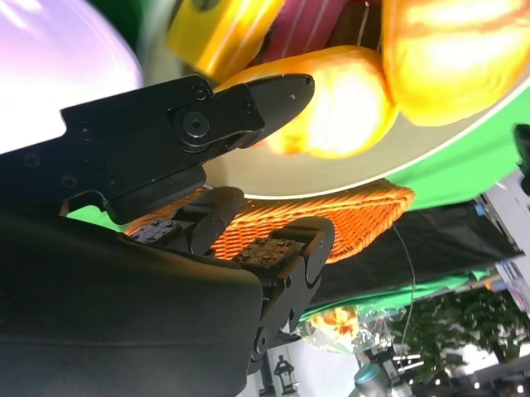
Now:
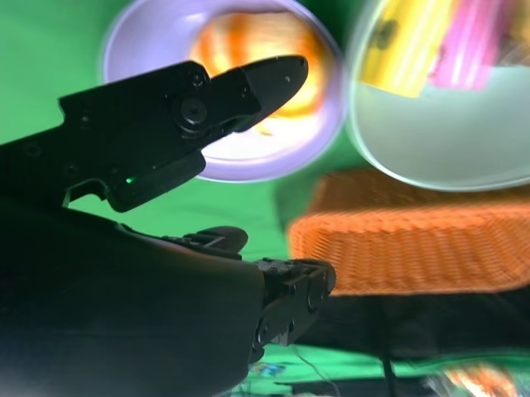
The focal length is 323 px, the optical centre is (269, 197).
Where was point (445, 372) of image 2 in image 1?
[309, 319]
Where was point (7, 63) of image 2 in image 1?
out of view
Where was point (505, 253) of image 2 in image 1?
[344, 229]
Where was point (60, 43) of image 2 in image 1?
out of view
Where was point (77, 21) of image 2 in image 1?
out of view
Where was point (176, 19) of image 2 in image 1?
out of view
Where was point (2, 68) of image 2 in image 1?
out of view
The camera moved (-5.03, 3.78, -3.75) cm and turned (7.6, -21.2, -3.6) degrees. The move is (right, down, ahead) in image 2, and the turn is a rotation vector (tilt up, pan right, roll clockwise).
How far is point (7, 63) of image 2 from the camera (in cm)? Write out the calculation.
Match in image 1: out of view, so can't triangulate
Depth by eye ≈ 25.6 cm
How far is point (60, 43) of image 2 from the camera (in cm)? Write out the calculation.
Match in image 1: out of view, so can't triangulate
Depth by eye ≈ 24.3 cm
